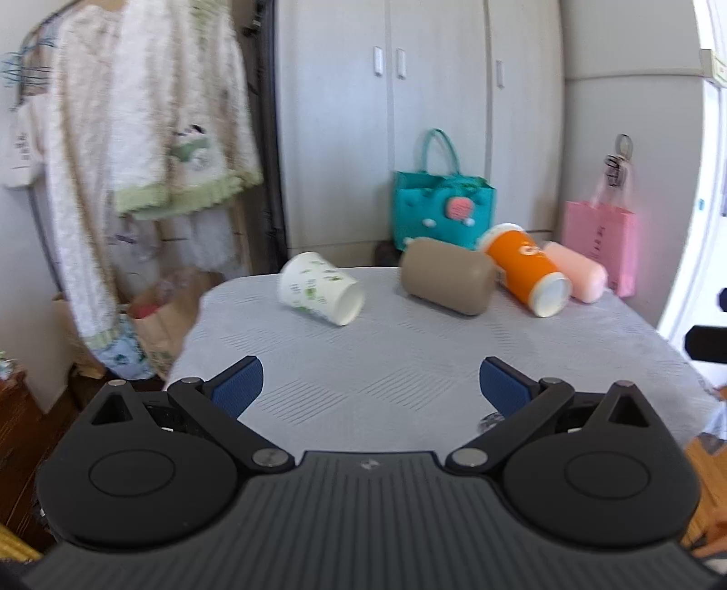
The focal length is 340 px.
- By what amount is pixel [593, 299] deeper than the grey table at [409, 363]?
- 8.1 centimetres
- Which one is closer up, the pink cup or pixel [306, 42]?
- the pink cup
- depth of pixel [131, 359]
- 90.8 centimetres
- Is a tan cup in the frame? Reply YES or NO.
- YES
